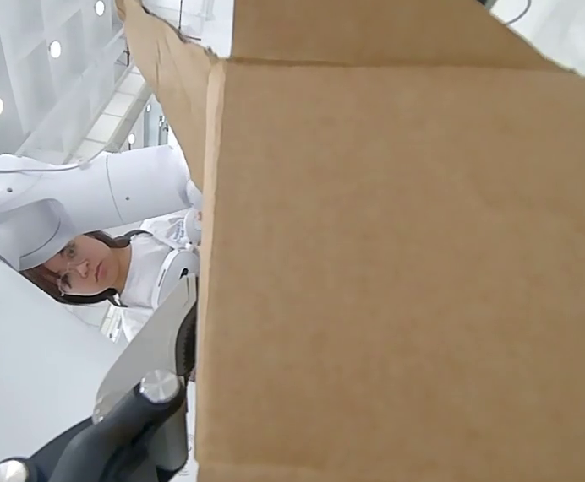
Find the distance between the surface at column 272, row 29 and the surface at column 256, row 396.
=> 65 mm
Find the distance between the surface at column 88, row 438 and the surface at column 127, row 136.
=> 6575 mm
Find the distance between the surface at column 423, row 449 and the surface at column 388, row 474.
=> 6 mm
